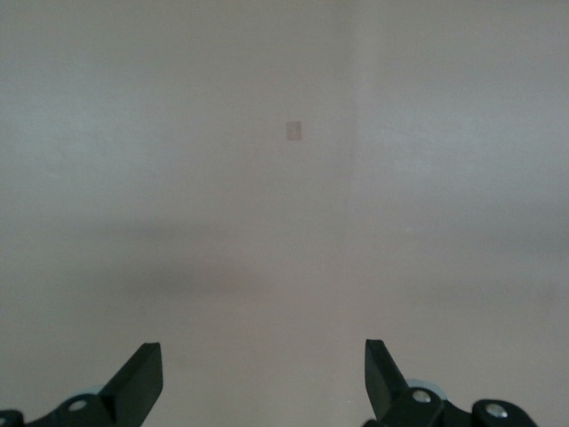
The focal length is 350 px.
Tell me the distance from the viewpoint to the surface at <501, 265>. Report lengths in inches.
It's 22 inches away.

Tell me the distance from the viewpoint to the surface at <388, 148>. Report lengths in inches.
It's 21 inches away.

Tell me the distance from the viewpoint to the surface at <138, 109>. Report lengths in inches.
It's 21 inches away.

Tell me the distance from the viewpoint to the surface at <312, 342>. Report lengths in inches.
It's 23 inches away.

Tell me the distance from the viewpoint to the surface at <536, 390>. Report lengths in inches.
It's 24 inches away.

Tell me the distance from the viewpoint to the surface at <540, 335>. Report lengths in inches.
It's 23 inches away.

